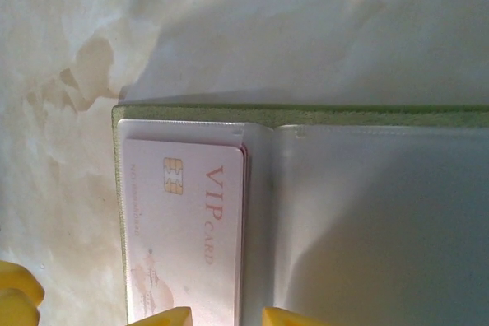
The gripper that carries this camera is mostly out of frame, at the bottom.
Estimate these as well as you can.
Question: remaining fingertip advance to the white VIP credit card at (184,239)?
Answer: 2.4 centimetres

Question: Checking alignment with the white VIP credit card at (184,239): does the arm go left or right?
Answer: left

